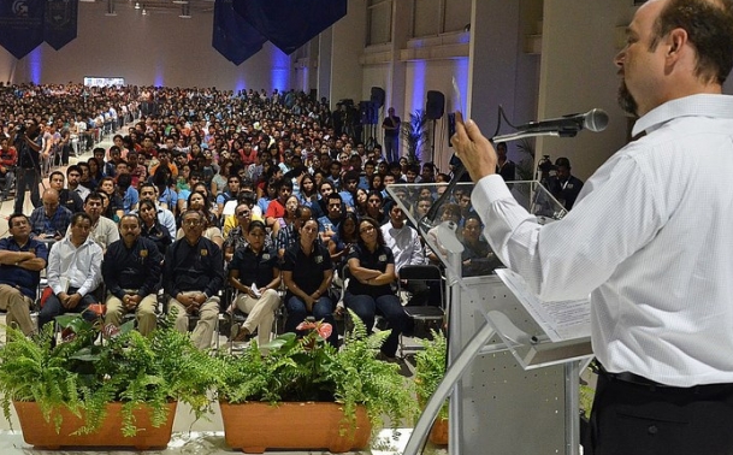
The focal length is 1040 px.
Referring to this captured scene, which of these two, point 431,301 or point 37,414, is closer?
point 37,414

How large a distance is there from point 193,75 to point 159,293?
174ft

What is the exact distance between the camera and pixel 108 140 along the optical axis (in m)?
37.1

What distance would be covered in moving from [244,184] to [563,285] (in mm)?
12490

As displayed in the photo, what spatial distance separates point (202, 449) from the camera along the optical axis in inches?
210

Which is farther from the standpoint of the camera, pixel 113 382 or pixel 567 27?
pixel 567 27

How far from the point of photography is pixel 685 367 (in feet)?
6.89

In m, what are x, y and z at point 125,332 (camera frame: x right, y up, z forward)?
(-1.28, -0.56, 5.46)

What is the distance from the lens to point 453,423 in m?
3.19

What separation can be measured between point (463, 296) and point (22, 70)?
197 feet

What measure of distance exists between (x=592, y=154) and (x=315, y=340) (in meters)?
9.98

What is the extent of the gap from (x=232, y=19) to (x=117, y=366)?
15460 mm

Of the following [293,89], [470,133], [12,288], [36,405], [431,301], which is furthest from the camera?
[293,89]

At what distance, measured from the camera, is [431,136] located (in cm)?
2439

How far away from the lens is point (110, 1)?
52.9m

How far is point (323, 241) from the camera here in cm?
978

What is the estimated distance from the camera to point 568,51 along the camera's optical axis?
14633 millimetres

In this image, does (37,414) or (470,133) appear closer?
(470,133)

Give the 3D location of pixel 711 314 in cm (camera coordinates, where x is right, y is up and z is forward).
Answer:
(68, -17, 209)

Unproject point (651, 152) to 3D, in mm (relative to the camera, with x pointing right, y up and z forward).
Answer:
(560, 148, 2072)

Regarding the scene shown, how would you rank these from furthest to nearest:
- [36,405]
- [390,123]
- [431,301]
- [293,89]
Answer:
[293,89], [390,123], [431,301], [36,405]

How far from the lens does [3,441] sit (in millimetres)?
5315

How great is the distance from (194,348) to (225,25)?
1463 cm
